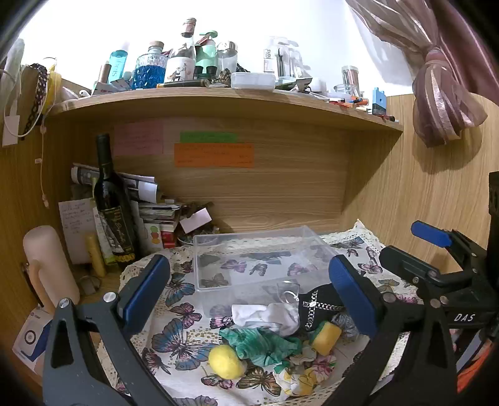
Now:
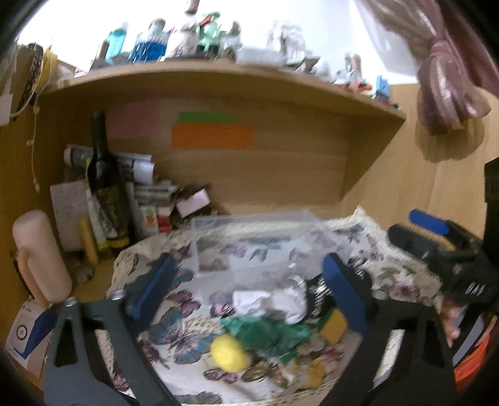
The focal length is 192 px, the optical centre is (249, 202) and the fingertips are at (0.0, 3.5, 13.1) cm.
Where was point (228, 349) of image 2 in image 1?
[224, 358]
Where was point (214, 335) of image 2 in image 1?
[213, 345]
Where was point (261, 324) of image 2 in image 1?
[256, 335]
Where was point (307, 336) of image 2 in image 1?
[299, 348]
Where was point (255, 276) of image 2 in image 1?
[255, 291]
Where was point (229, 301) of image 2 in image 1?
[228, 314]
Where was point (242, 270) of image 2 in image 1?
[242, 285]
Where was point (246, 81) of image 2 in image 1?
[243, 103]
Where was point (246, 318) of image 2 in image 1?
[243, 329]
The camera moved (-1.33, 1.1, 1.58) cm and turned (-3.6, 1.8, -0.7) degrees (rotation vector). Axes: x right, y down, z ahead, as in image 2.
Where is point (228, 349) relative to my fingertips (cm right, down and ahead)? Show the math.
Match in image 1: (224, 358)
Lens distortion: too large to triangulate
Depth by eye ~ 15.3 cm
Right of the camera ~ -2.2 cm
Down from the camera ~ 15.1 cm
Offset = (right, down, depth) - fingertips = (-2.2, 15.1, 15.3) - (0.0, 3.5, 13.1) = (-2.2, 11.6, 2.2) cm
Between the fingers? no
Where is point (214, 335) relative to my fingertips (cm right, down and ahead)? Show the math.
Match in image 1: (213, 345)
Lens distortion: too large to triangulate
Depth by eye ~ 20.5 cm
Right of the camera ~ -4.7 cm
Down from the camera ~ 17.5 cm
Offset = (right, down, depth) - fingertips = (-4.7, 17.5, 20.5) - (0.0, 3.5, 13.1) = (-4.7, 14.0, 7.4) cm
Between the fingers? no
